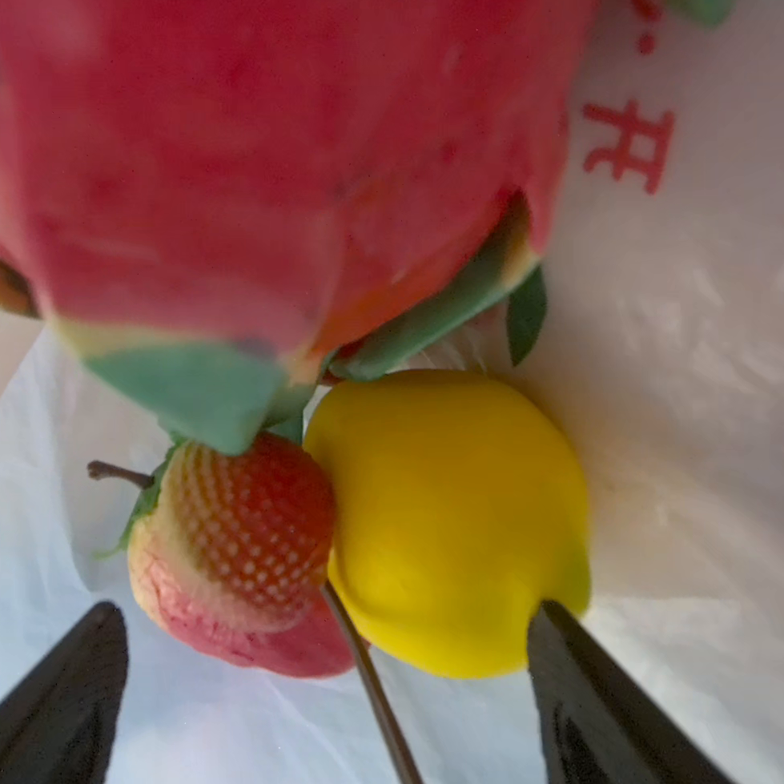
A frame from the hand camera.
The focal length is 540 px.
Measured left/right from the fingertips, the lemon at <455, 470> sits 0.025 m right.
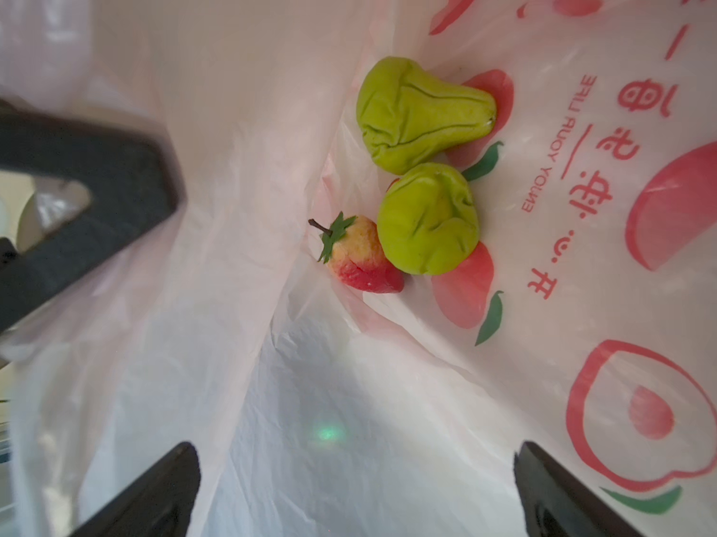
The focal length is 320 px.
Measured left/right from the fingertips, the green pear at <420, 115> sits 0.040 m right.
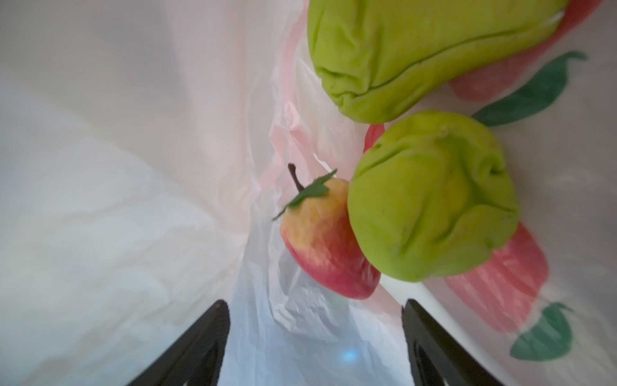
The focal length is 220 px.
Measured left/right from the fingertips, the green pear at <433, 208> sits 0.041 m right.
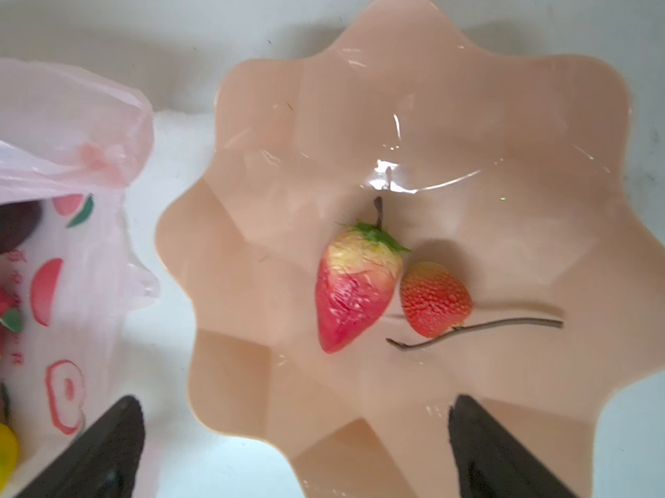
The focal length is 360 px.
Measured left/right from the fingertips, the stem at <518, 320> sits 0.128 m right.
